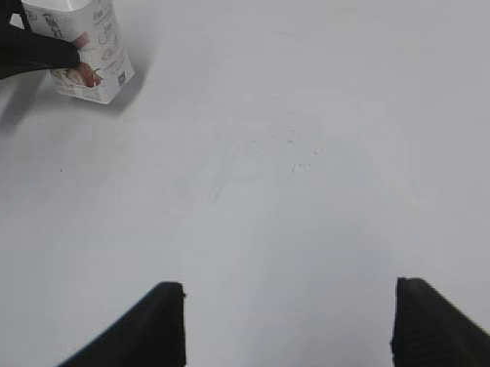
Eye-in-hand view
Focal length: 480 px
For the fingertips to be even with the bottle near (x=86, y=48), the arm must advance 333 mm.
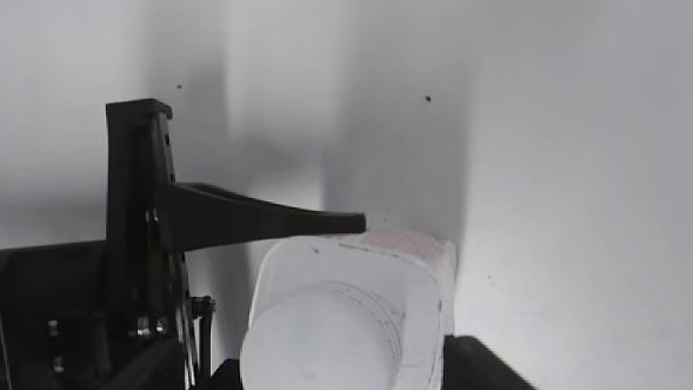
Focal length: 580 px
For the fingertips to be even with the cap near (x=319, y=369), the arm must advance 18 mm.
